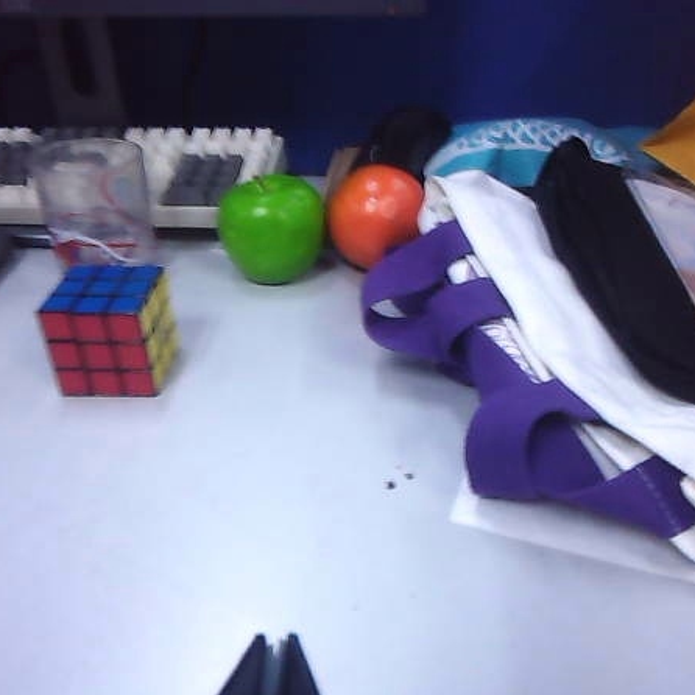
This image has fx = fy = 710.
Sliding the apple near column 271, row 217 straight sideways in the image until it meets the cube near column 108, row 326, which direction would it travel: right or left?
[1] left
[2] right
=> 1
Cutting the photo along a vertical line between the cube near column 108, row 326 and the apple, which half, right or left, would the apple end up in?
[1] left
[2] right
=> 2
